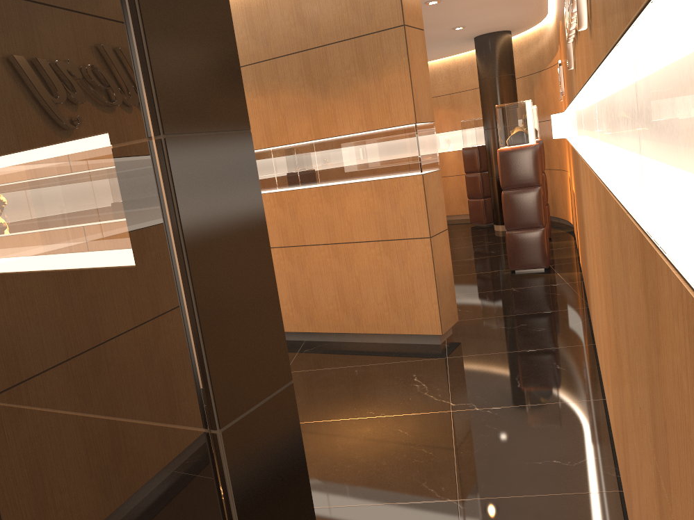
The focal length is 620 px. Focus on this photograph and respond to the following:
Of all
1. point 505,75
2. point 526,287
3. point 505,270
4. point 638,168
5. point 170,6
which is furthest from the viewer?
point 505,75

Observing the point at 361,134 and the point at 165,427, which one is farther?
the point at 361,134

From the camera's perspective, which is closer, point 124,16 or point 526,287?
point 124,16

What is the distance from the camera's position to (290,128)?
5434 millimetres

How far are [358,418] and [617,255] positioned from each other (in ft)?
8.13

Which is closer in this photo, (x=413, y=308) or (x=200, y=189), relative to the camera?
(x=200, y=189)

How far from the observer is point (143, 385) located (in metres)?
1.58

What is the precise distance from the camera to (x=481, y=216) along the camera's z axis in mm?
11621

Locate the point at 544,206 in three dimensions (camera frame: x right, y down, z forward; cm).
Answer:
(231, -63, 723)

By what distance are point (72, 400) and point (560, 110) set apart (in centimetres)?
960

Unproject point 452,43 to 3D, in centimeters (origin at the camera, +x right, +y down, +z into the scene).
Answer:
(183, -375, 1069)

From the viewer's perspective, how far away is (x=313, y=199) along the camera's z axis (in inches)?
216

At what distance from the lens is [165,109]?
67.4 inches

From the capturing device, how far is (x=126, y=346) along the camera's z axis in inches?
60.3

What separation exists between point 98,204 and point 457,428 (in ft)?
9.12

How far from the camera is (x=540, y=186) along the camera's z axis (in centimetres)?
717

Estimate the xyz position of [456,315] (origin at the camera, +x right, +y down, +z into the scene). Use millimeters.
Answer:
(967, 494, 5452)

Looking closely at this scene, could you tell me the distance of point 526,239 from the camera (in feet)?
24.0

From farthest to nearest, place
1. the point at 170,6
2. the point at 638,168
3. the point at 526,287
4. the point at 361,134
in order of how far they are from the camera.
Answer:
the point at 526,287 → the point at 361,134 → the point at 170,6 → the point at 638,168

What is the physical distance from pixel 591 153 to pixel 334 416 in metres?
2.31

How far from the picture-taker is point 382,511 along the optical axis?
2.95m

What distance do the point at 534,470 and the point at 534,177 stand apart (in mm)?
4673

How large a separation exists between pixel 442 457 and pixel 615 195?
6.57 feet
